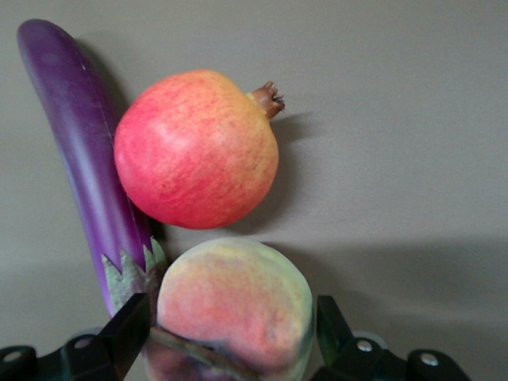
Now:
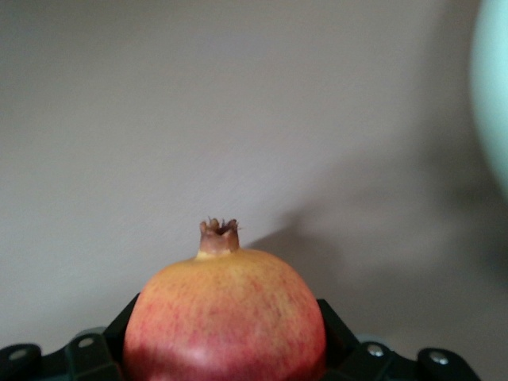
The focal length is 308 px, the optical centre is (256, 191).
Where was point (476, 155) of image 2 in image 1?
out of view
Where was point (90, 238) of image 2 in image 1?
[193, 34]
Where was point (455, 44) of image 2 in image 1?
out of view
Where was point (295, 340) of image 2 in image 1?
moved
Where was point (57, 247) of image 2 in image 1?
[154, 37]
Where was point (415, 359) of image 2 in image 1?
on the gripper
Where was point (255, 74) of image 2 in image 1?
out of view
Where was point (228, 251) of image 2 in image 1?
moved
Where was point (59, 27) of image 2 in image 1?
out of view
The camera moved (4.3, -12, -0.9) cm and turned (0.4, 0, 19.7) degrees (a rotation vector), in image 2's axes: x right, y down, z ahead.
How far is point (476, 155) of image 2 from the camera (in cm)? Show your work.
Same point in image 1: out of view, so can't triangulate
Estimated depth ≈ 15.2 cm
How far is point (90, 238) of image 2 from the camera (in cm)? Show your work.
Same point in image 1: (193, 34)
Lens distortion: small
Corrected for the turn = (193, 34) rotated by (-0.4, 0, -19.7) degrees = (144, 67)
Shift in y = 67 - 238 = -171 px
Pixels from centre = 67 - 191 = -124 px
Depth = (focal length * move down - pixels from centre * move ahead) / shift = (308 * (-12) - (-124) * (-0.9)) / (-171) = (-3696 - 111.6) / (-171) = -3807.6 / (-171) = 22.3 cm
